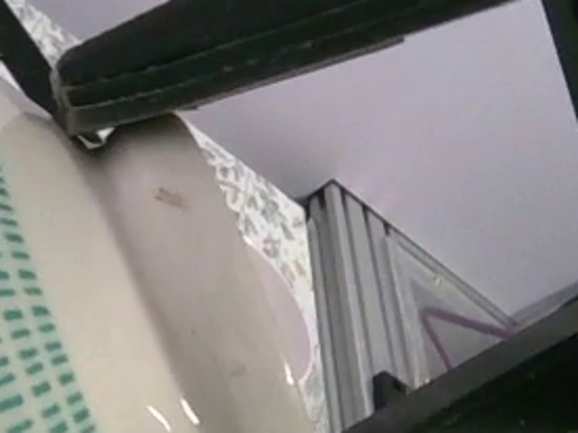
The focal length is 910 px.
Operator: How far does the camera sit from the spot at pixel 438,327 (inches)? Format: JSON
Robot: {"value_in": 32.6}
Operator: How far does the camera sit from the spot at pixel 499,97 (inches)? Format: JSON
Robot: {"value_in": 31.3}
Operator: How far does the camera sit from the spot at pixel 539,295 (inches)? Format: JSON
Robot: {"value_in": 38.0}
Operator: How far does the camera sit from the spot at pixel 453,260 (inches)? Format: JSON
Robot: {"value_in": 36.3}
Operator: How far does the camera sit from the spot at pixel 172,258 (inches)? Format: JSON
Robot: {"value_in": 3.4}
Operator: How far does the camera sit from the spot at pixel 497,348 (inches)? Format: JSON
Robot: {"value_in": 5.4}
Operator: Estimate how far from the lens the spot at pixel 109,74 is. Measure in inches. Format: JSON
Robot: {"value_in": 3.5}
